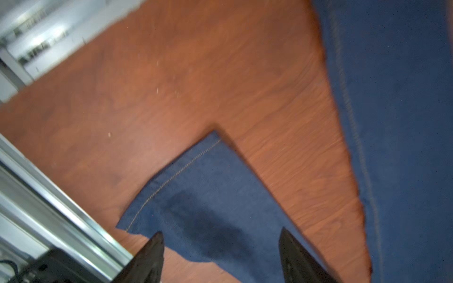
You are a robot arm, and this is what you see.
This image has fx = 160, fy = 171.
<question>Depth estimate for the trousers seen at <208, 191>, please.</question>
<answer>~20.4 centimeters</answer>
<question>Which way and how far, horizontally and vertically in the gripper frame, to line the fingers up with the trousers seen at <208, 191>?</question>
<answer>Left 1.6 centimeters, down 5.1 centimeters</answer>
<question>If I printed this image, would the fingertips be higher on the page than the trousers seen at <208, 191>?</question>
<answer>No</answer>
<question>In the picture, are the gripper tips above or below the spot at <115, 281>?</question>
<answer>Above</answer>
